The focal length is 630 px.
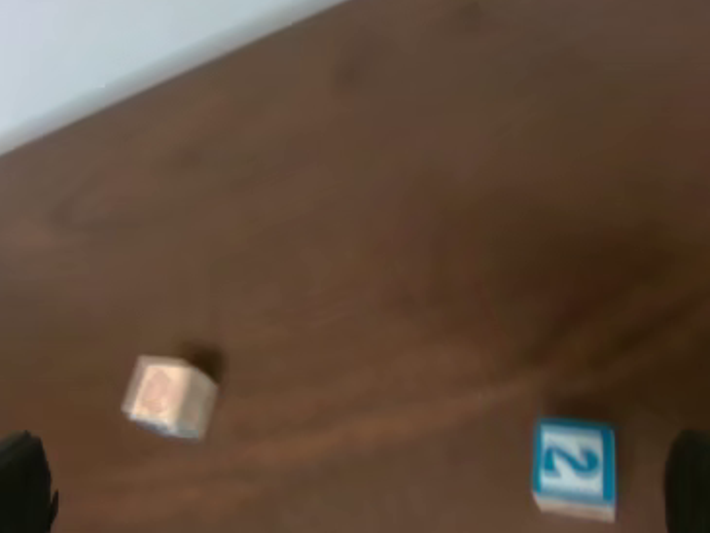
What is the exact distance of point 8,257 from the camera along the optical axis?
0.448 metres

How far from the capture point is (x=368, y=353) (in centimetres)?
32.2

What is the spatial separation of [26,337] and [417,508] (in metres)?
0.278

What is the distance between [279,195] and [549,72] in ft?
0.578

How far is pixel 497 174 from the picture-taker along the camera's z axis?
13.61 inches

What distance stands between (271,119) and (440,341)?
0.200m

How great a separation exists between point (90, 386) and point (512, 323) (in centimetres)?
24.4

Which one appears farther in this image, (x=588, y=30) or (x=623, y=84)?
(x=588, y=30)

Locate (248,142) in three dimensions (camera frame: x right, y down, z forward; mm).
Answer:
(-72, -83, 420)

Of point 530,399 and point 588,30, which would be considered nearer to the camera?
point 530,399

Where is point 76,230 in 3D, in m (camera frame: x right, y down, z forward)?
(-0.194, -0.025, 0.436)

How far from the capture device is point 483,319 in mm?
311

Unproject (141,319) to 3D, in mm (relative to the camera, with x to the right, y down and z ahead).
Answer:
(-130, 32, 381)

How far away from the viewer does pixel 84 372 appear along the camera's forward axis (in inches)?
14.84

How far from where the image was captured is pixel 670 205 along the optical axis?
30.5 cm

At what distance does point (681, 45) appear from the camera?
0.345 metres

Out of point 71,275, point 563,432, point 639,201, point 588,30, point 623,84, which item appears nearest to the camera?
point 563,432

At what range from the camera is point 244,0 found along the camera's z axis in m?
0.498

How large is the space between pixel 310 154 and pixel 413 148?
6.7 cm

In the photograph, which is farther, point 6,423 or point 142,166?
point 142,166

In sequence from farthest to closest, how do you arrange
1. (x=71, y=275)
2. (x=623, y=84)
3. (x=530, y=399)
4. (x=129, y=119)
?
(x=129, y=119), (x=71, y=275), (x=623, y=84), (x=530, y=399)

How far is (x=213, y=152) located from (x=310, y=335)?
16.2 cm

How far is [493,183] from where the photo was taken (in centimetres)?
34.4
